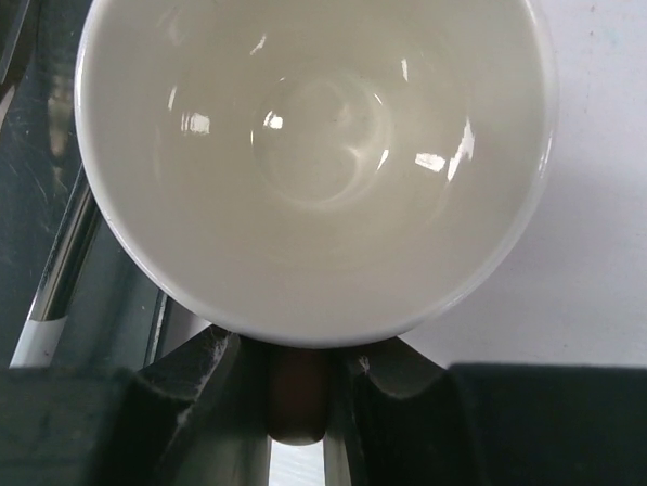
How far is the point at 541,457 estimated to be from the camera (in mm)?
31

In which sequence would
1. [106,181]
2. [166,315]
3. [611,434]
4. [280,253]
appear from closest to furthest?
[611,434], [106,181], [280,253], [166,315]

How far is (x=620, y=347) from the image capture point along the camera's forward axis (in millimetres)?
174

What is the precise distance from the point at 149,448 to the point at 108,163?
0.203 ft

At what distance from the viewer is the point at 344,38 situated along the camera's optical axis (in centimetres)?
11.0

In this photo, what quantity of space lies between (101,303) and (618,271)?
0.217 metres

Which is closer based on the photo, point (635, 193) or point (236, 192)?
point (236, 192)

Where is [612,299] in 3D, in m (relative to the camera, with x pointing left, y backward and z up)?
(-0.105, -0.173, -0.021)

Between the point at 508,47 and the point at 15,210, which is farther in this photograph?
the point at 15,210

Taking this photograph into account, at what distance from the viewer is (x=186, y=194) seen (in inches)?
3.94

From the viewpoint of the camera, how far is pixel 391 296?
8.9 centimetres

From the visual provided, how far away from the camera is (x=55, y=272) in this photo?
0.183 m

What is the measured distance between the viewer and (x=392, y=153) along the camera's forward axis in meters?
0.117

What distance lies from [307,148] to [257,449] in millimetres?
73

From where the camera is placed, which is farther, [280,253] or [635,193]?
[635,193]

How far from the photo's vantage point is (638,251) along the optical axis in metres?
0.170

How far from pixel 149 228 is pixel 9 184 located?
0.608ft

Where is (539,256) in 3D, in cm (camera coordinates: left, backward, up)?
(-8.0, -17.7, -0.5)

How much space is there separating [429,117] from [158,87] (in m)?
0.061

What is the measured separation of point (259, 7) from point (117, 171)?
0.157ft

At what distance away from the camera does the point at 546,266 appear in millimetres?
177

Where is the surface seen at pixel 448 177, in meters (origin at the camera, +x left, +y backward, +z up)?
(-0.027, -0.104, 0.015)

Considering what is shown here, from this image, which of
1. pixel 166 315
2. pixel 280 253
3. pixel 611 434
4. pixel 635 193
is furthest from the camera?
pixel 166 315
